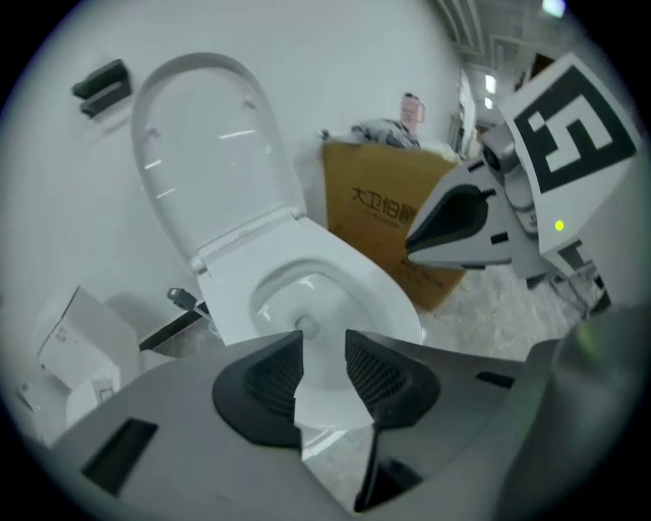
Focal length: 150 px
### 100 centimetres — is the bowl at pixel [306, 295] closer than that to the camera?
yes

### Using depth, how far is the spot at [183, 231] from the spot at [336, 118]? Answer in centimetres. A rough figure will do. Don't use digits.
eighty-six centimetres

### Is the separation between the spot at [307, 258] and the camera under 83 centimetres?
yes

